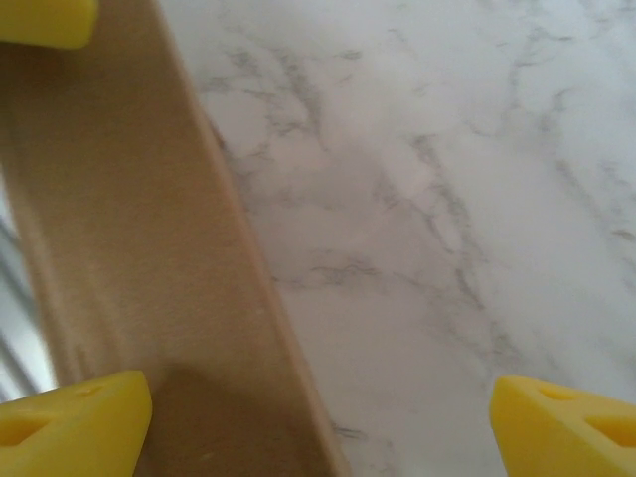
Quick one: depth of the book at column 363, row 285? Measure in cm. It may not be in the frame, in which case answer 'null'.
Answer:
null
Report the depth value at pixel column 341, row 238. Measure in cm.
Answer:
~26.6 centimeters.
Using depth, how far is the box at column 118, row 248 from pixel column 187, row 145? Measure in cm. It may not be in the frame, in which case answer 'null'.
Answer:
~3.3 centimeters.
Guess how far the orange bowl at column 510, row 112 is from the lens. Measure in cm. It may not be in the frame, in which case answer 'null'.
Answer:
null
